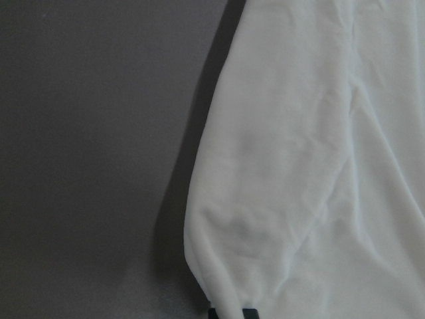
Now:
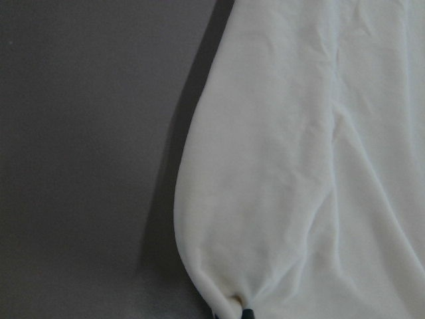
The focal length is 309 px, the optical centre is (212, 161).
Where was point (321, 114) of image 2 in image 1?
[337, 85]
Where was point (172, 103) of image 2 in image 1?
[198, 71]
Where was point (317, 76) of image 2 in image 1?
[334, 48]
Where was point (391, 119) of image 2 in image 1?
[402, 92]
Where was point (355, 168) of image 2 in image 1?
[370, 138]
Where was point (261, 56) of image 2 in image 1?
[281, 27]
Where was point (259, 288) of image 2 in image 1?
[284, 248]
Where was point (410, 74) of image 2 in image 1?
[420, 49]
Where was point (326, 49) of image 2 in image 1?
[342, 21]
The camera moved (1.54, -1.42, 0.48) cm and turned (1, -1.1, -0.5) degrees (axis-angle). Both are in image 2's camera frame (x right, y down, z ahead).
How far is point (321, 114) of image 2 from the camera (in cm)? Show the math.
Same point in image 1: (337, 85)
Lens distortion: small
With the camera's turn undone = (337, 85) rotated by (-1, 1.1, 0.5) degrees = (344, 91)
Shift in x = 344 − 321 = 23 px
Pixels from centre = 344 − 212 = 132 px
Depth = (focal length × move right − pixels from centre × move ahead) ÷ shift = (309 × 1.54 − 132 × 0.48) ÷ 23 = (475.86 − 63.36) ÷ 23 = 412.5 ÷ 23 = 17.9 cm
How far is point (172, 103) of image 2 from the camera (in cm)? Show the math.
Same point in image 1: (198, 71)
Lens distortion: small
With the camera's turn undone = (198, 71) rotated by (-1, 1.1, 0.5) degrees = (205, 77)
Shift in x = 205 − 172 = 33 px
Pixels from centre = 205 − 212 = -7 px
Depth = (focal length × move right − pixels from centre × move ahead) ÷ shift = (309 × 1.54 − (-7) × 0.48) ÷ 33 = (475.86 − (-3.36)) ÷ 33 = 479.22 ÷ 33 = 14.5 cm
